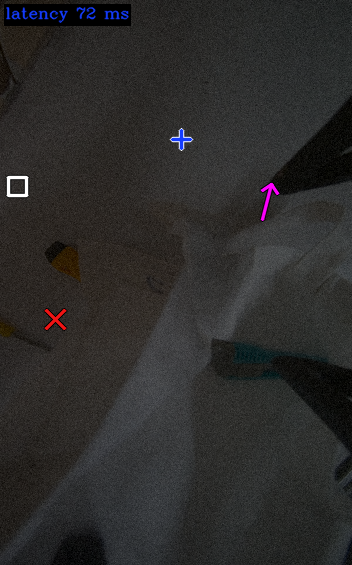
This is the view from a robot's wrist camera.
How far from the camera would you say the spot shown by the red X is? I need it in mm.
Roughly 313 millimetres.
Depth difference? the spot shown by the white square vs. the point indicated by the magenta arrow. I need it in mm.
Roughly 213 millimetres.
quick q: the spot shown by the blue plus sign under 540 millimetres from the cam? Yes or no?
Yes.
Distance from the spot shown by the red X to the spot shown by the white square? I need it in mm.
Roughly 215 millimetres.
